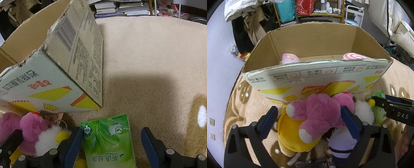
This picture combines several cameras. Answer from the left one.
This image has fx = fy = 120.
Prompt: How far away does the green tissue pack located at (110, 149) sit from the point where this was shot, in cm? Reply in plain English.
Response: From the lens, the green tissue pack located at (110, 149) is about 9.7 cm away.

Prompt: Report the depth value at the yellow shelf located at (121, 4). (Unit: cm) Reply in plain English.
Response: From the lens, the yellow shelf located at (121, 4) is about 71.9 cm away.

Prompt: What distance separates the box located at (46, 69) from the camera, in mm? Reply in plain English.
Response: The distance between the lens and the box located at (46, 69) is 72 mm.

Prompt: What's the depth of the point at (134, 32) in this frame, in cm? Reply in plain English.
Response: The point at (134, 32) appears at a camera distance of 20.5 cm.

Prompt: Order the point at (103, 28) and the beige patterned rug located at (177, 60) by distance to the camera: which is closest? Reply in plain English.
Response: Between the point at (103, 28) and the beige patterned rug located at (177, 60), the one that comes first in depth is the beige patterned rug located at (177, 60).

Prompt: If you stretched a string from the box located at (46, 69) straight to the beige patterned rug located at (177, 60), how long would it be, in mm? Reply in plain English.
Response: From the box located at (46, 69) to the beige patterned rug located at (177, 60) it is 174 mm.

